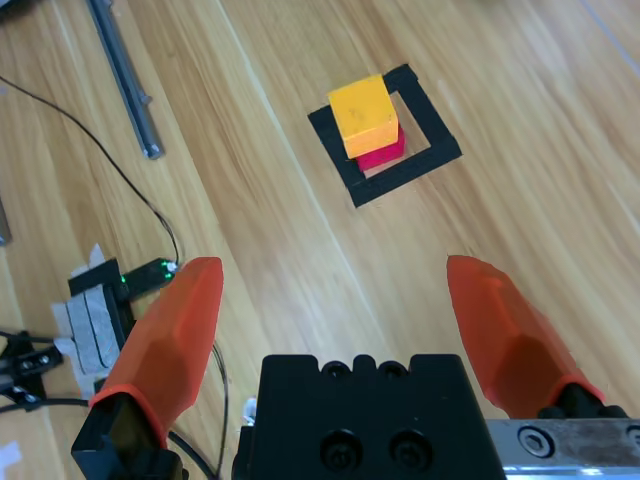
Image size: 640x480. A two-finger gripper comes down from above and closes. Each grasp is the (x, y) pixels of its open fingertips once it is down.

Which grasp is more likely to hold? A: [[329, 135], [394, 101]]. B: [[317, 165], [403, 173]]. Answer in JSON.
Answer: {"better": "A", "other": "slips"}

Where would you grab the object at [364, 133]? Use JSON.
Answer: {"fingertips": [[327, 141], [403, 112]]}

